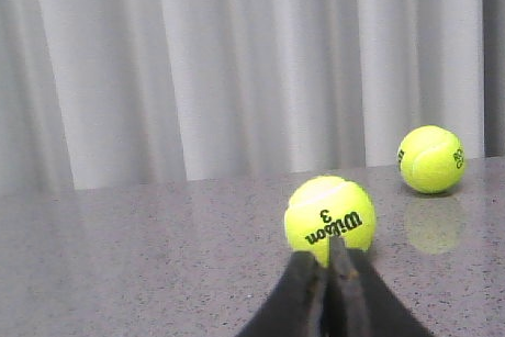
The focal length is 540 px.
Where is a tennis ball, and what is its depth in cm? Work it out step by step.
Pixel: (329, 205)
Endpoints: (287, 235), (371, 200)
Size in the image = sqrt((371 - 287)^2 + (235 - 200)^2) = 91 px
Real size: about 6.6 cm
Distance = focal length * real size / size in the image = 540 * 6.6 / 91 = 39.2 cm
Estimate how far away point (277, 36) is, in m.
0.641
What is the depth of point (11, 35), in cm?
66.0
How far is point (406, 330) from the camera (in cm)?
8.3
